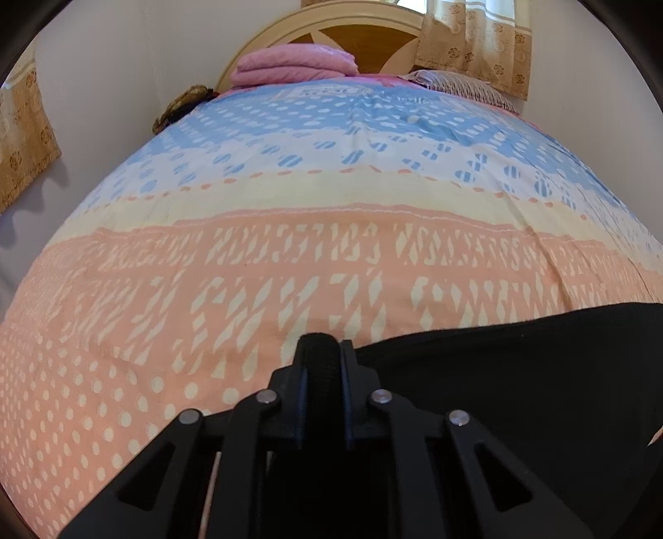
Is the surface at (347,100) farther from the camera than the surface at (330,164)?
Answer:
yes
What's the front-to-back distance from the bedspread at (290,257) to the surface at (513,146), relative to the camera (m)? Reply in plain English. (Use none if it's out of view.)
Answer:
Approximately 0.210 meters.
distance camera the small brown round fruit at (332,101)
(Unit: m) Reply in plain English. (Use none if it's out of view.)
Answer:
none
